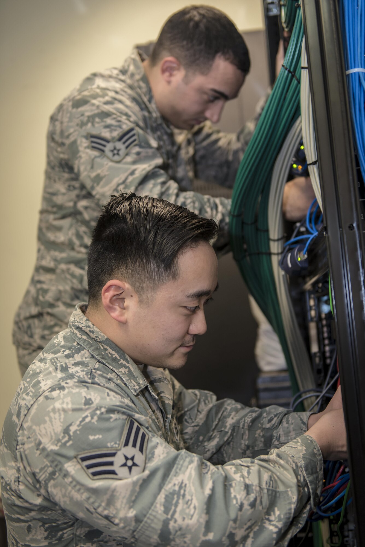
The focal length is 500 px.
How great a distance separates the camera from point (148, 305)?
3.34 feet

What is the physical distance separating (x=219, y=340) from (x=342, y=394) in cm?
166

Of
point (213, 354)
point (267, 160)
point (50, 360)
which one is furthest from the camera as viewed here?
point (213, 354)

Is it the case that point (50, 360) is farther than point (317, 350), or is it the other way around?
point (317, 350)

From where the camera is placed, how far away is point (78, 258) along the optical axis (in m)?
1.77

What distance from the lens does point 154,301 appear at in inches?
40.0

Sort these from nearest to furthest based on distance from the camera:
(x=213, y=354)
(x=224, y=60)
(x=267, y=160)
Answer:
(x=267, y=160) → (x=224, y=60) → (x=213, y=354)

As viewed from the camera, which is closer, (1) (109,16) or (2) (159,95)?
(2) (159,95)

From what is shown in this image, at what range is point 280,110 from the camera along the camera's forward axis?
1307 millimetres

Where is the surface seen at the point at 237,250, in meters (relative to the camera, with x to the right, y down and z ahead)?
(0.18, -0.08, 1.69)

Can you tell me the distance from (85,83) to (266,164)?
2.40 feet

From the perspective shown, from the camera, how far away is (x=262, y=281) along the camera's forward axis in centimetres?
167

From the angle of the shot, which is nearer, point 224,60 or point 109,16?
point 224,60

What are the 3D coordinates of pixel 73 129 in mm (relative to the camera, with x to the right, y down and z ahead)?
(-360, -477, 1655)

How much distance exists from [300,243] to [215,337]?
3.64ft

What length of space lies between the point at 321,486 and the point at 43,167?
234 centimetres

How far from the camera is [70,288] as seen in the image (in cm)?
177

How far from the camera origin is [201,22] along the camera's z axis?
180cm

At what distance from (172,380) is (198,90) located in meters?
1.09

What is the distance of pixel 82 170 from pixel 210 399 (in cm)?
83

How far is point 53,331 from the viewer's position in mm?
1764

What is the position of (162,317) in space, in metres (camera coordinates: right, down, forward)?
(-0.04, 0.09, 1.02)

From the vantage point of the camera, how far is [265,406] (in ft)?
6.89
